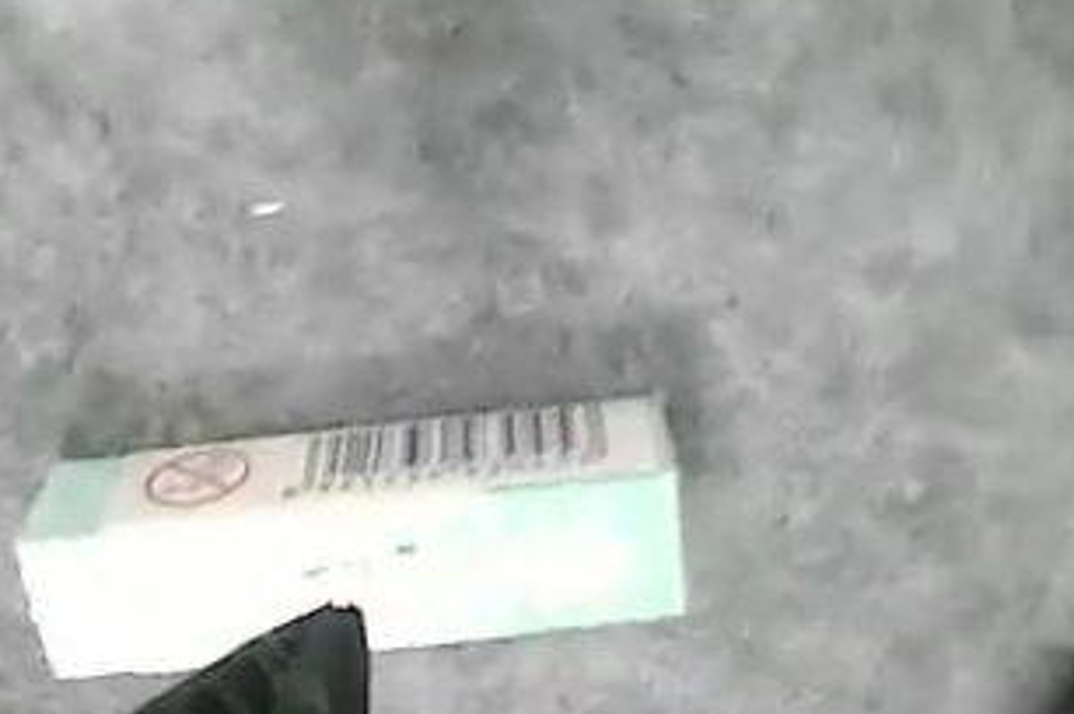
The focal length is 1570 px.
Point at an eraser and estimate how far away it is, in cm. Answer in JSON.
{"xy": [358, 526], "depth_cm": 14.1}
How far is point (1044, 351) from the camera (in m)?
0.151
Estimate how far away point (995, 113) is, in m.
0.142
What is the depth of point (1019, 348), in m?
0.151
